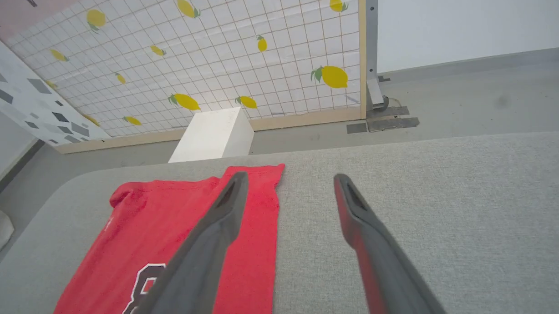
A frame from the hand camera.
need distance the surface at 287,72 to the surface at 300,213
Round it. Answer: about 59 cm
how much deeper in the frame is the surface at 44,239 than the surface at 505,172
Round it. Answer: about 15 cm
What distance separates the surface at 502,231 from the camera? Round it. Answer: about 21 cm
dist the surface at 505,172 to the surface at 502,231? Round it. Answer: about 8 cm
